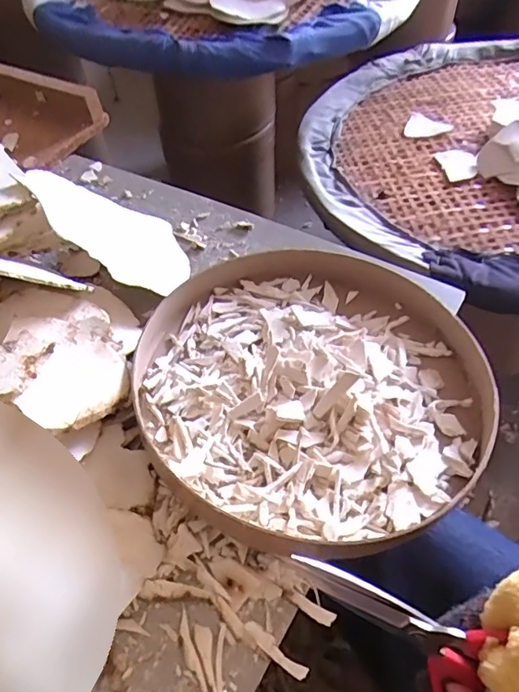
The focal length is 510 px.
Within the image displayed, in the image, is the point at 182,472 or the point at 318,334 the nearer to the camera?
the point at 182,472

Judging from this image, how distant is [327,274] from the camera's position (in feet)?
1.845

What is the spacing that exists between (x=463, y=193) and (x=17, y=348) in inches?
31.03

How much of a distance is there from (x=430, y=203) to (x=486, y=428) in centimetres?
56.9

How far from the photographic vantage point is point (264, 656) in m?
0.349

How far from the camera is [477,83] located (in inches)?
43.83

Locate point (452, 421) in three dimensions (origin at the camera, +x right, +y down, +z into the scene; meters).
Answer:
(0.162, 0.064, 0.446)

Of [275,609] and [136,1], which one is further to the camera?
[136,1]

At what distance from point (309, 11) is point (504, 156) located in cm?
48.3

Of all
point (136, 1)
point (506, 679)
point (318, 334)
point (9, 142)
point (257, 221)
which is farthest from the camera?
point (136, 1)

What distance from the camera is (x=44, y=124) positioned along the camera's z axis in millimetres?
794

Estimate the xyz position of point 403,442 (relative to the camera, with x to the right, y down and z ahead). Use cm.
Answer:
(11.6, 7.9, 42.7)

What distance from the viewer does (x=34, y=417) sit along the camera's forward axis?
1.247ft

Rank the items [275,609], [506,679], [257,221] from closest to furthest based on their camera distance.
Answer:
[506,679], [275,609], [257,221]

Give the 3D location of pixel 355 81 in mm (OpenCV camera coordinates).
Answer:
(210, -588, 1162)

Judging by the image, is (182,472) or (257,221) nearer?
(182,472)

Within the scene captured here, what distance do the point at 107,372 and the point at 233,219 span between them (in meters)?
0.300

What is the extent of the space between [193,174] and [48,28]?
41.5 cm

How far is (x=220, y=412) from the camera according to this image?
0.443 metres

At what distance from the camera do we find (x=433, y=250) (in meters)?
0.850

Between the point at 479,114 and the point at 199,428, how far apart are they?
938 millimetres

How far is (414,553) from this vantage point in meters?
0.421

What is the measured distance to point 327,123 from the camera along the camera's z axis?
1.114 metres
